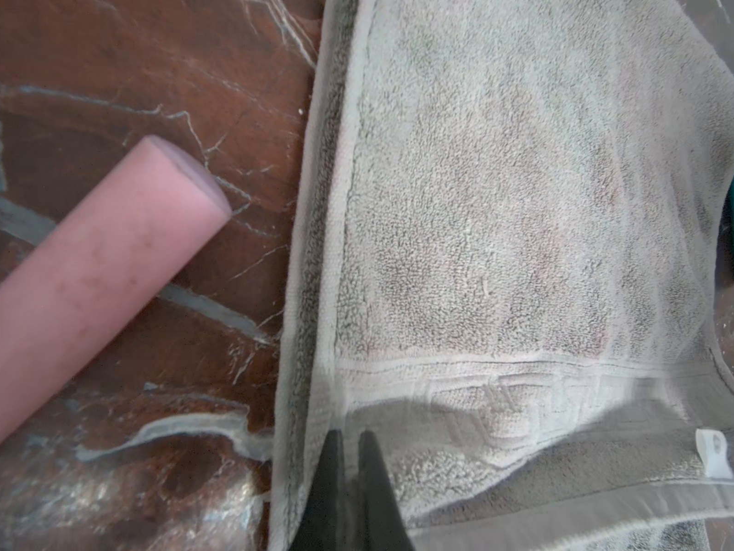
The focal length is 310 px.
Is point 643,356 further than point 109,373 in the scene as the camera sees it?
Yes

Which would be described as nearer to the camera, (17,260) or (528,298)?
(17,260)

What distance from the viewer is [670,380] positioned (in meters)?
0.211

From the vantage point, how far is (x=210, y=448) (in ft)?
0.334

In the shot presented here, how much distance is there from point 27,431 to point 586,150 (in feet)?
0.837

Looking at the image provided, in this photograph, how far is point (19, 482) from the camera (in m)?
0.080

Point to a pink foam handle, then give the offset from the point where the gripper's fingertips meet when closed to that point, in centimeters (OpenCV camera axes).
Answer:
(59, 286), offset (-6.2, -4.8, -3.1)

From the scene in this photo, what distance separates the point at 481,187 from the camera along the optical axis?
0.453 feet

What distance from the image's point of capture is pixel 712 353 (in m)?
0.243

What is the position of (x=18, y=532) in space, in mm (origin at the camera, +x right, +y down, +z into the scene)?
(-94, 65, 80)

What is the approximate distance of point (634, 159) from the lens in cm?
20.0

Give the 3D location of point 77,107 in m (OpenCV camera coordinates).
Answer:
(-0.084, -0.045, 0.086)

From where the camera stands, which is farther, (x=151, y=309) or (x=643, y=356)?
(x=643, y=356)

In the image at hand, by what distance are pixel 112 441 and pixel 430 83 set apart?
0.534ft

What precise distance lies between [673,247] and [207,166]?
0.961 ft

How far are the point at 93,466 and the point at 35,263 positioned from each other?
60mm

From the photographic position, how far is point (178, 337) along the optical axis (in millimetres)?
97

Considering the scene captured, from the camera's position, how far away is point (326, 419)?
0.343 feet
